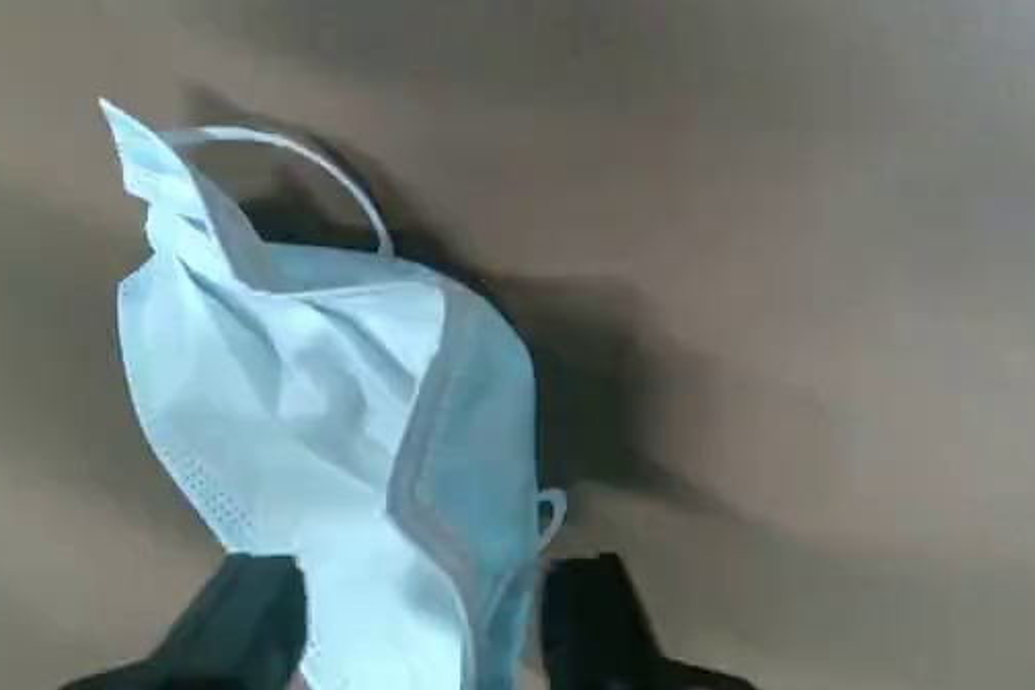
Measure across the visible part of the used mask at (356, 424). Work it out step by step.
Real size ≈ 14.1 cm
Edges: (165, 134), (516, 667)
Size in the image = √((516 - 165)² + (667 - 134)²) = 638 px
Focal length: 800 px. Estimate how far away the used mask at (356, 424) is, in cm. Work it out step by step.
Depth = focal length · real size / size in the image = 800 · 14.1 / 638 = 17.7 cm
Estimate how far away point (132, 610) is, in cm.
29.4
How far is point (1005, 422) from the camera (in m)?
0.147
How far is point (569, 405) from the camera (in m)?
0.181
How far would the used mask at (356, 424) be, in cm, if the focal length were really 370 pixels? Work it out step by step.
Depth = focal length · real size / size in the image = 370 · 14.1 / 638 = 8.2 cm
